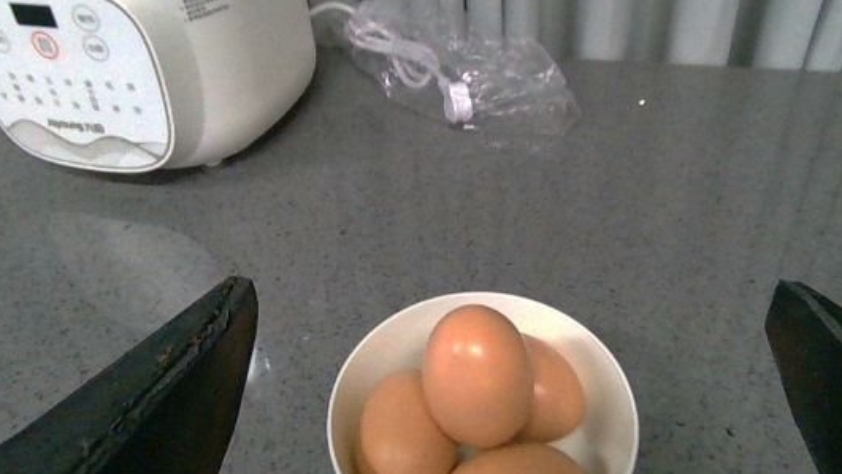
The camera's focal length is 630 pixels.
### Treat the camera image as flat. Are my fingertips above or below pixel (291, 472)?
Above

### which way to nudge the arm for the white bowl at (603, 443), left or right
Right

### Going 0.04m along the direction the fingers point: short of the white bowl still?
Yes

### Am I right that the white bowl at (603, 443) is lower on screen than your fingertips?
Yes

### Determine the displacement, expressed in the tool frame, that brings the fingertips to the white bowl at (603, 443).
Right by 0.053m, down by 0.158m, forward by 0.086m

